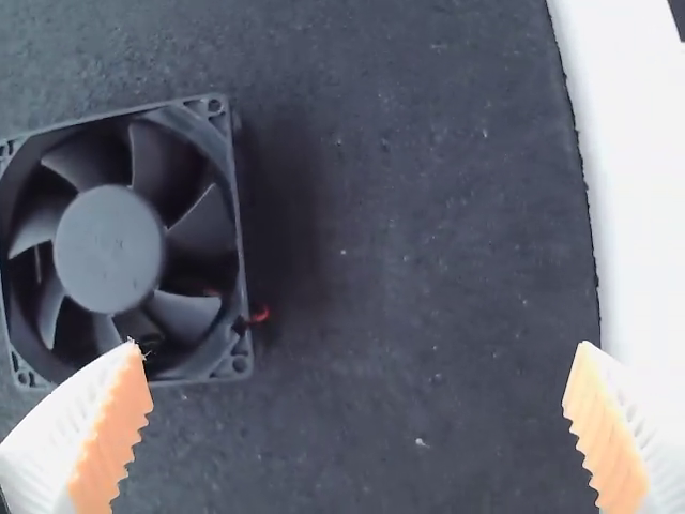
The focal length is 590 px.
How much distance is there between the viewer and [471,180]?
0.217 metres

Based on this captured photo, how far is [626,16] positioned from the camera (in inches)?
8.44

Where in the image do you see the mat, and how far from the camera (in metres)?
(428, 215), 0.217 metres

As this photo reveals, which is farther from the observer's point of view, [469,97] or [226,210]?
[469,97]

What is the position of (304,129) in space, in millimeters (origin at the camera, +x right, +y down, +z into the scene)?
(-17, -52, 213)

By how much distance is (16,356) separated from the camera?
0.178 meters

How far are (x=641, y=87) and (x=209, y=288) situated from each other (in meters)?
0.194

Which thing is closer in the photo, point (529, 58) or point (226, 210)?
point (226, 210)

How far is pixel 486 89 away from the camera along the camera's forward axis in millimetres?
216

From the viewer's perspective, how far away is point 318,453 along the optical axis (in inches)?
8.65

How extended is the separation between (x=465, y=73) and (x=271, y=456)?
168 millimetres

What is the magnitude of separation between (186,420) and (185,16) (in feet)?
0.529

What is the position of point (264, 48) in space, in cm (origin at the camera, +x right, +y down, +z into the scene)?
(-3.3, -8.5, 21.1)

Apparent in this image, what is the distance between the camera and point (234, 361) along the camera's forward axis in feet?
0.598

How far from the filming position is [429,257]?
8.56 inches

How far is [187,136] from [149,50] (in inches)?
2.24

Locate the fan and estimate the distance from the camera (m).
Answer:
[118, 242], 0.181 m

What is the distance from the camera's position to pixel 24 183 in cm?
17.9
